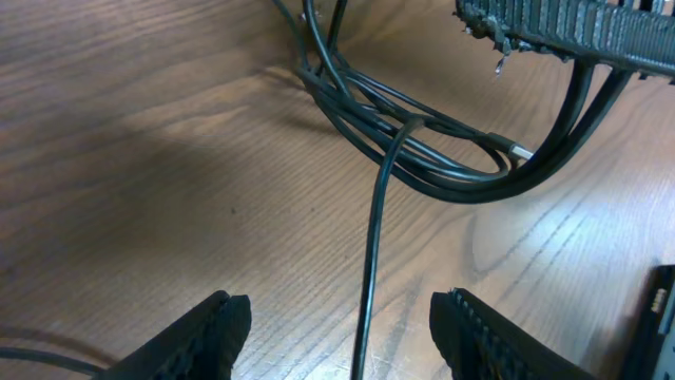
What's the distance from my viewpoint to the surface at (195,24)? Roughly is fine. 0.26 m
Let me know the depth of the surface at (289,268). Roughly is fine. 0.23 m
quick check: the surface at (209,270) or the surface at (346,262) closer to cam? The surface at (209,270)
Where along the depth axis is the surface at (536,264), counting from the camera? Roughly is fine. 0.32 m
